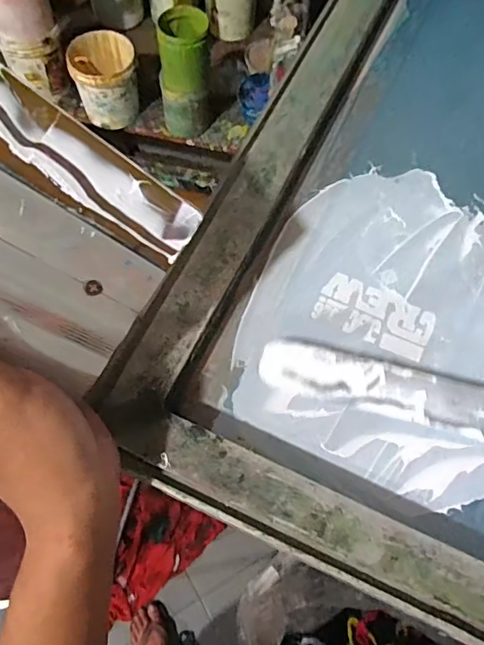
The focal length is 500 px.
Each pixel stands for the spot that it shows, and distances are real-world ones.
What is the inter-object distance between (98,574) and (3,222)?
0.174 m

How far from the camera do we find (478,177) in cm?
39.8

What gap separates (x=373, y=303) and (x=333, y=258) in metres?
0.043

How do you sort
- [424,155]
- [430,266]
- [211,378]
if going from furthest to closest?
[424,155]
[430,266]
[211,378]

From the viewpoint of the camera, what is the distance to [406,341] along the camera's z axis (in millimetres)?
340

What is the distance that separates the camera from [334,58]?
1.333 feet

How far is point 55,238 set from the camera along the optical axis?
217mm

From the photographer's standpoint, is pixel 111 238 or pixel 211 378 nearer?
pixel 111 238

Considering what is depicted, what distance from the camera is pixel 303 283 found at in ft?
1.166

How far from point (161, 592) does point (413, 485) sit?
4.032 ft

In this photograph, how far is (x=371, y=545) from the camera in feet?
0.849

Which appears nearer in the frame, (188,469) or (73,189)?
(73,189)

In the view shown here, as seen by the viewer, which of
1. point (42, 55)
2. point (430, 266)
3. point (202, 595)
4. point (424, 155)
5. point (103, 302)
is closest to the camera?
point (103, 302)

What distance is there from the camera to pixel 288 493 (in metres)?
0.269

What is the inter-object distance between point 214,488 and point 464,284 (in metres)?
0.226

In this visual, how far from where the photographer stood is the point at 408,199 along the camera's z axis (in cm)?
38.7

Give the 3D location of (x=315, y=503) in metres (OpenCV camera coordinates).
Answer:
(0.040, 0.100, 0.267)

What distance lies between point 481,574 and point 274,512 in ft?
0.368

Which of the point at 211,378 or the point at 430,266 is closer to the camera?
the point at 211,378

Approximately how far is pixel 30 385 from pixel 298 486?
0.149 m

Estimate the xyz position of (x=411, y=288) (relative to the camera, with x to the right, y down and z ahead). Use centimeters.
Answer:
(11.8, -2.2, 35.6)

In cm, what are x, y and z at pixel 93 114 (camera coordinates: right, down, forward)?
(-29.3, -40.1, 102.7)

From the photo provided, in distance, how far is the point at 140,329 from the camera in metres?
0.303
